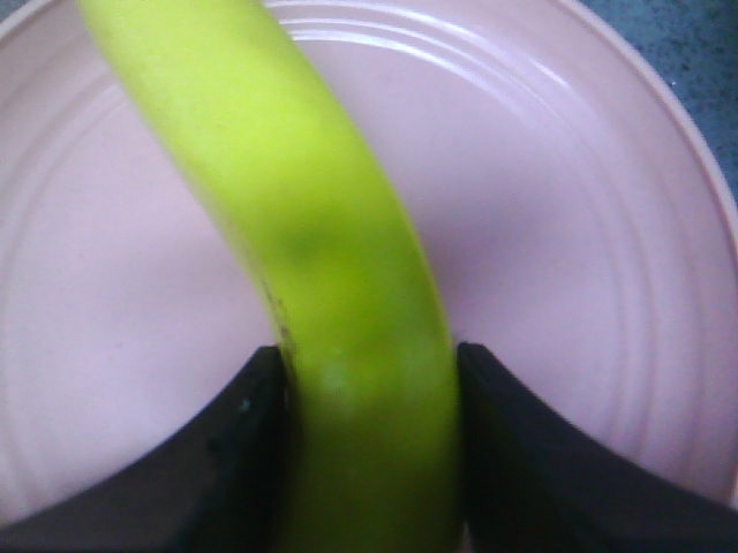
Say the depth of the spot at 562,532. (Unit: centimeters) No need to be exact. 7 cm
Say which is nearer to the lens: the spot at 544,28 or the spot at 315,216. the spot at 315,216
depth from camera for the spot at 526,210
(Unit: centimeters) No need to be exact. 15 cm
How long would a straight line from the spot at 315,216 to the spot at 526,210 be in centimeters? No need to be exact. 7 cm
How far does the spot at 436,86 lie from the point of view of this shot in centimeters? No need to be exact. 16 cm
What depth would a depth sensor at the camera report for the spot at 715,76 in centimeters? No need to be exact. 17 cm
